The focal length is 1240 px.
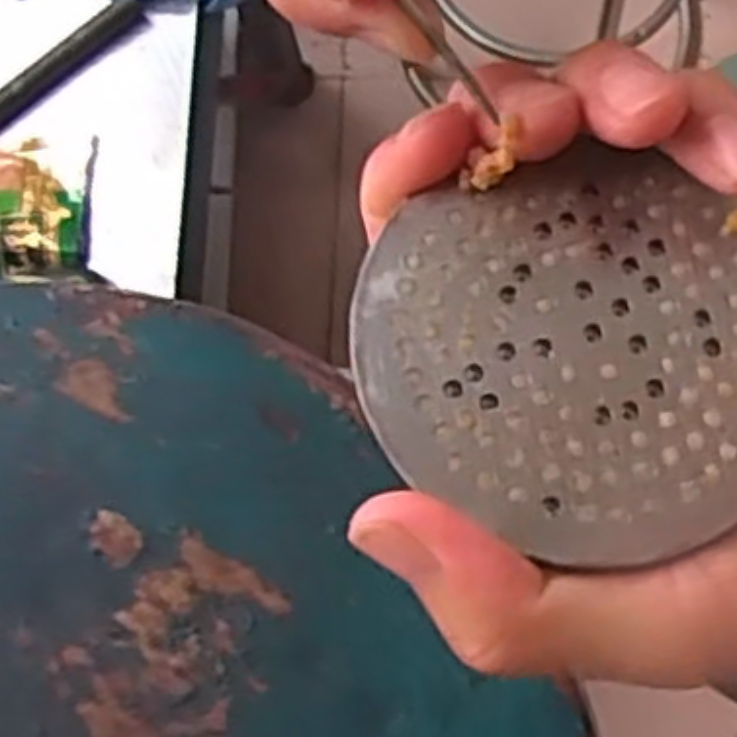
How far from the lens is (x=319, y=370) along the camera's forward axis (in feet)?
1.002

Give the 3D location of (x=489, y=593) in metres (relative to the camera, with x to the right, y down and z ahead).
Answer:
(0.020, 0.037, 0.206)

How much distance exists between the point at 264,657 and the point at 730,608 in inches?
4.72

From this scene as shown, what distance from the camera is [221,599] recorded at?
11.61 inches

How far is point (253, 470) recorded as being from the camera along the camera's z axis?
30.1cm

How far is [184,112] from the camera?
1.000 metres

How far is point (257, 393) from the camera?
30.6 centimetres

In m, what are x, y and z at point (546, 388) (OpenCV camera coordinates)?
(0.032, 0.003, 0.222)

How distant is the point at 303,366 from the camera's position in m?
0.306

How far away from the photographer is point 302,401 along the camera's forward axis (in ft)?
0.998

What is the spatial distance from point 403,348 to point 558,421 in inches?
1.21

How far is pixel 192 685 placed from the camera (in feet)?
0.953

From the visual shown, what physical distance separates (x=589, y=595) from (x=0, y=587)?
0.151 meters

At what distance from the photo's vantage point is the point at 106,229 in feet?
3.279

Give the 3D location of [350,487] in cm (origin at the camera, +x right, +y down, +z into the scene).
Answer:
(-0.4, 2.8, 29.8)
